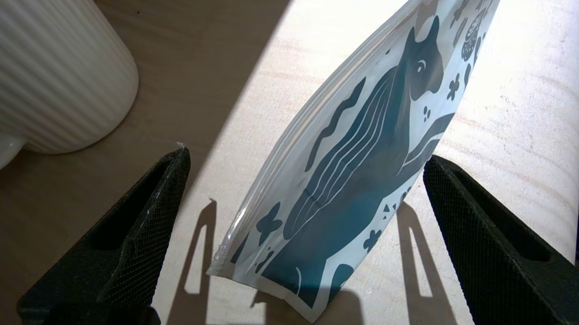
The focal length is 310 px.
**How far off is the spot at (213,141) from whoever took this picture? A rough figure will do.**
19 cm

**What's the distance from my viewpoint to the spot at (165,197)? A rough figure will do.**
10 cm

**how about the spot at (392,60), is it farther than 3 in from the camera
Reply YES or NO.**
YES

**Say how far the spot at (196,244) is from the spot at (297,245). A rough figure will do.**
7 cm

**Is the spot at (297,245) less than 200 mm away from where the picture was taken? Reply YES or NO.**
YES

